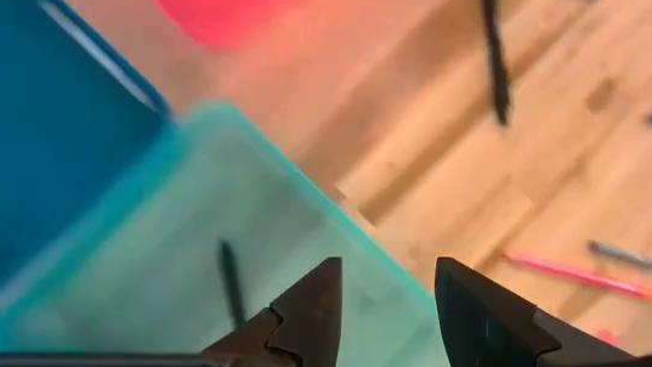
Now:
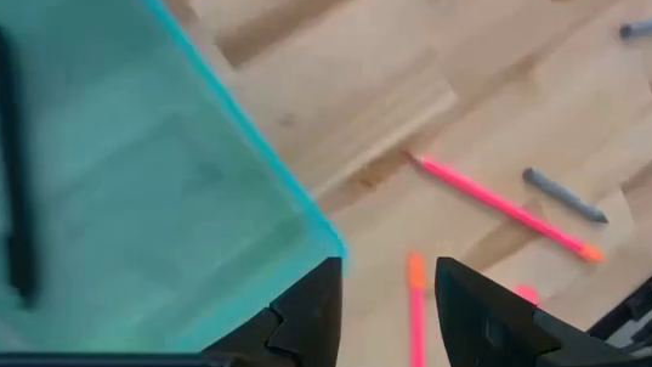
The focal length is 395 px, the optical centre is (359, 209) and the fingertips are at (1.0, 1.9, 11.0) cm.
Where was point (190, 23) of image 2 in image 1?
[341, 201]
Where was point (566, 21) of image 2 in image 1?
[605, 123]
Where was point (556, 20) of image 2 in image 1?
[598, 124]
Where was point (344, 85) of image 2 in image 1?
[449, 216]
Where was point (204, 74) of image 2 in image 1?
[354, 233]
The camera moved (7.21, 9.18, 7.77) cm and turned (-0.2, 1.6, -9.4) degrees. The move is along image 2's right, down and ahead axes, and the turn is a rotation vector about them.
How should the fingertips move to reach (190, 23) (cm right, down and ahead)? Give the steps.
Match in image 1: (341, 201)
Lens distortion: small
With the camera's turn undone = (341, 201) rotated by (0.2, -1.6, 9.4) degrees = (332, 196)
Parallax in y = 196 - 23 = 173 px
Pixels from centre = 196 - 209 = -13 px
Depth = (focal length × move down - pixels from centre × move ahead) / parallax = (395 × 9.18 - (-13) × 7.77) / 173 = (3626.1 - (-101.01)) / 173 = 3727.11 / 173 = 21.5 cm
Right of the camera ≈ -9.4 cm
Down from the camera ≈ -10.2 cm
Offset = (right, down, depth) - fingertips = (-9.4, -10.2, 21.5) - (1.0, 1.9, 11.0) = (-10.4, -12.1, 10.5) cm
Between the fingers? no
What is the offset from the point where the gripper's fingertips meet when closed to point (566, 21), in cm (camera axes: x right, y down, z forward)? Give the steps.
Match in image 1: (605, 123)
Lens distortion: small
With the camera's turn undone = (605, 123) rotated by (0.2, -1.6, 9.4) degrees = (601, 163)
Parallax in y = 163 - 21 = 142 px
Pixels from centre = 163 - 209 = -46 px
Depth = (focal length × move down - pixels from centre × move ahead) / parallax = (395 × 9.18 - (-46) × 7.77) / 142 = (3626.1 - (-357.42)) / 142 = 3983.52 / 142 = 28.1 cm
Right of the camera ≈ 14.9 cm
Down from the camera ≈ -13.5 cm
Offset = (right, down, depth) - fingertips = (14.9, -13.5, 28.1) - (1.0, 1.9, 11.0) = (13.9, -15.4, 17.1) cm
Between the fingers? no
